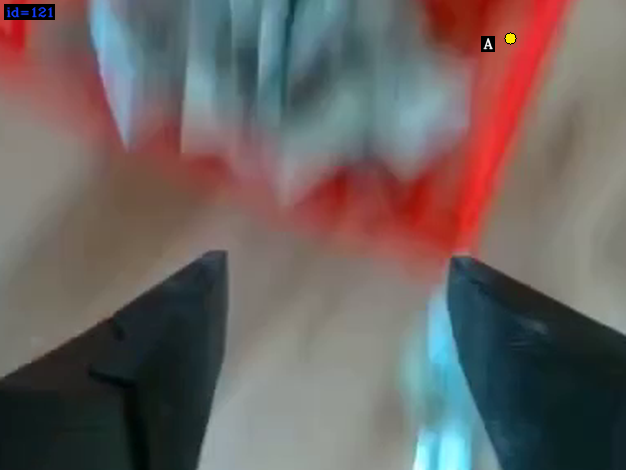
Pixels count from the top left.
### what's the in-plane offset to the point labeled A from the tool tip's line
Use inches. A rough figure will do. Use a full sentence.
To aim the arm at the point labeled A, jog it 2 inches to the right and 2 inches up.

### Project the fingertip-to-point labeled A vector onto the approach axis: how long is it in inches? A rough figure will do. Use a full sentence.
The forward distance from the fingertips along the approach axis to the point labeled A is 3 inches.

